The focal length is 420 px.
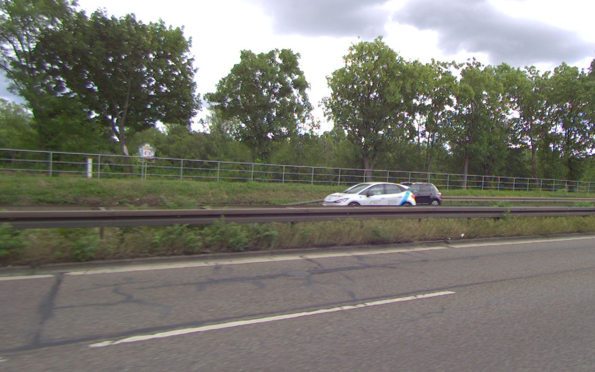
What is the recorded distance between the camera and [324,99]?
33.5m

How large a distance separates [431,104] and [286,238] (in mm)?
30514

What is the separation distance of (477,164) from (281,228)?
40.8m

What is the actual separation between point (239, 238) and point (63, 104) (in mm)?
21455

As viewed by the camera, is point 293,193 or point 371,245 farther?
point 293,193

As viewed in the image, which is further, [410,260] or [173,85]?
[173,85]

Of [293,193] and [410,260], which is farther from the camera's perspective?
[293,193]

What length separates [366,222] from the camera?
33.4ft

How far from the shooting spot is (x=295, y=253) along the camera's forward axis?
8970 millimetres

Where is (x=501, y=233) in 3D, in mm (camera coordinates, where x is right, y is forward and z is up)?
(6029, 12030, -1360)

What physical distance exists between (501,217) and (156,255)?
10.0m

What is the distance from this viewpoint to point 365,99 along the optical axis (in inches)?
1311

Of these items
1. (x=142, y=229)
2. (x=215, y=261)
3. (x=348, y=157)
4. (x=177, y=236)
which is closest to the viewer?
(x=215, y=261)

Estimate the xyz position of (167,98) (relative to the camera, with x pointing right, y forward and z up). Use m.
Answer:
(-8.39, 28.63, 5.51)

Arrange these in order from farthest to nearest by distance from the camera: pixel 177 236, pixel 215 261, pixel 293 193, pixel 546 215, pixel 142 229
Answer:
pixel 293 193 > pixel 546 215 > pixel 142 229 > pixel 177 236 > pixel 215 261

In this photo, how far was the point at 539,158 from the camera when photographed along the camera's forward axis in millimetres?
47245

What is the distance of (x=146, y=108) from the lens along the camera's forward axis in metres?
30.9

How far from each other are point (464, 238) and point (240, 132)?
2032 centimetres

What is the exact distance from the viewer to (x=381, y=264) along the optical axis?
7.76 m

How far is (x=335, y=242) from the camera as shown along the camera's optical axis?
9.69 m

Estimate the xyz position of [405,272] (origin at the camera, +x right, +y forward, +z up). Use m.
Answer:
(1.82, 6.99, -1.40)

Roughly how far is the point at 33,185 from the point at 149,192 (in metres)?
4.79

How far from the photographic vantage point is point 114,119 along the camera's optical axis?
3210 centimetres
